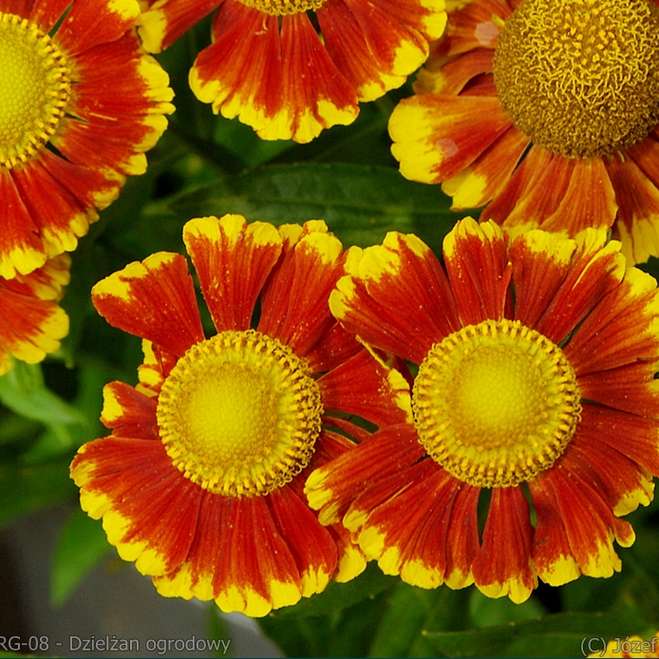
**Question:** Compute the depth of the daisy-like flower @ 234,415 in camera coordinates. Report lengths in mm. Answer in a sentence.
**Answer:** The daisy-like flower @ 234,415 sits about 183 mm away.

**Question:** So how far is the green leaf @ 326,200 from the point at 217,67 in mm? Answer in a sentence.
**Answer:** It's about 22 mm.

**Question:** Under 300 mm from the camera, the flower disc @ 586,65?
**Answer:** Yes

